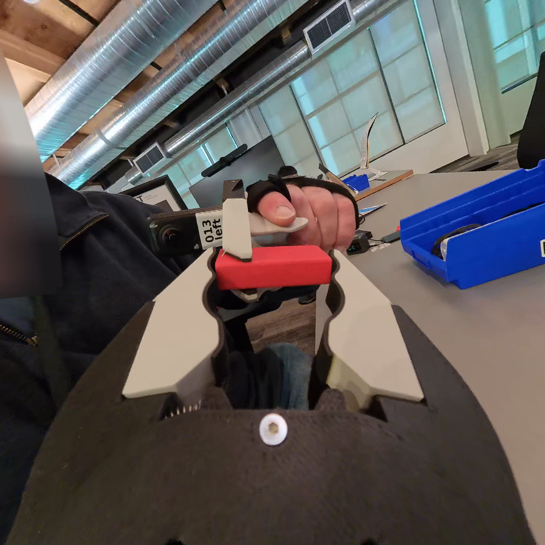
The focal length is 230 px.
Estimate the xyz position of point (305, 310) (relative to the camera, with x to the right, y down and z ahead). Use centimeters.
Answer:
(29.3, 34.1, 205.8)

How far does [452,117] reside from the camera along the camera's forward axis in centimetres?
409.0

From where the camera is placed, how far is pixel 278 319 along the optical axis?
213.2 cm

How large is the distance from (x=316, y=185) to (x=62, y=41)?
157.94 inches

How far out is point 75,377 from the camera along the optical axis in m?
0.22

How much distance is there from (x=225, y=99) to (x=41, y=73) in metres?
2.48

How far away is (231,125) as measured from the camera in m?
4.57

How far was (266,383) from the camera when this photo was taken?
0.38 metres

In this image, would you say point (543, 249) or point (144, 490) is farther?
point (543, 249)

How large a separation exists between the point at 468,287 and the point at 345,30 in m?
4.66

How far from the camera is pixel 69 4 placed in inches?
84.04

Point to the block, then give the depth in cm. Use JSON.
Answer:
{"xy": [272, 270], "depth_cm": 11.7}

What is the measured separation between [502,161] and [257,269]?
4651mm

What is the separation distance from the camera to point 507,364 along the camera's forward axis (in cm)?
25.7

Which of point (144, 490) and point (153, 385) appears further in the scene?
point (153, 385)

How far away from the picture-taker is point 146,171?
4605 mm

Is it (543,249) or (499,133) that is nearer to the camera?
(543,249)

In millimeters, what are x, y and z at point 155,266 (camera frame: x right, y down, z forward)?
(-176, -9, 344)
